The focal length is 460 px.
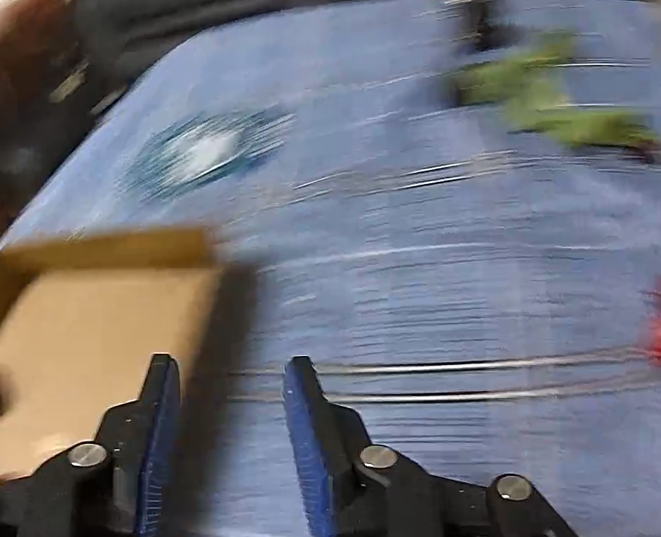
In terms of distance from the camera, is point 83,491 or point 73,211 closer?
point 83,491

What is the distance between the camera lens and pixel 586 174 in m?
0.267

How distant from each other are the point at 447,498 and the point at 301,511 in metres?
0.126

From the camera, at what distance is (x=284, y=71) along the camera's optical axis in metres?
0.465

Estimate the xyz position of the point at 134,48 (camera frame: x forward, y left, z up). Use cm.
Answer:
(130.0, 62.7, 74.6)

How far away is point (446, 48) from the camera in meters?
0.425

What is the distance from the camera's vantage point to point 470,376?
20.8 centimetres

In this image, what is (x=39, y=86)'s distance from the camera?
1.298 m

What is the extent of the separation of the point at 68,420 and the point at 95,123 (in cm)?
129.9

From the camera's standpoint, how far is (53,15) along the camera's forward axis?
4.213 feet

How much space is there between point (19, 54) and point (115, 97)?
0.458 metres

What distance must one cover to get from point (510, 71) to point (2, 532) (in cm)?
42.5

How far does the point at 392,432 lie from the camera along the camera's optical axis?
19.7cm

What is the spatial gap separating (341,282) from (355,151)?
12.5cm

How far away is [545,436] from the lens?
180mm

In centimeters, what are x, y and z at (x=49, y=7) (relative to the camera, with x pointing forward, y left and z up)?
(126.3, 99.8, 99.4)

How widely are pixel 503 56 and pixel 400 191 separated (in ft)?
0.640

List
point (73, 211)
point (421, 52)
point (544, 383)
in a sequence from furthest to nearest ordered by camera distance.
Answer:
point (421, 52), point (73, 211), point (544, 383)

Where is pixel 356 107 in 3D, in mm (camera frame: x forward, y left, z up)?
(381, -27, 138)

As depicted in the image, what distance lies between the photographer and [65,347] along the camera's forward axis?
25.6 cm

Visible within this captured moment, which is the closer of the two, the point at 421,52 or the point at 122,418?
the point at 122,418

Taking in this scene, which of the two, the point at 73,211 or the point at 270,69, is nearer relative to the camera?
the point at 73,211

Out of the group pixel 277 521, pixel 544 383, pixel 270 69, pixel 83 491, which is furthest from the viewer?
pixel 270 69
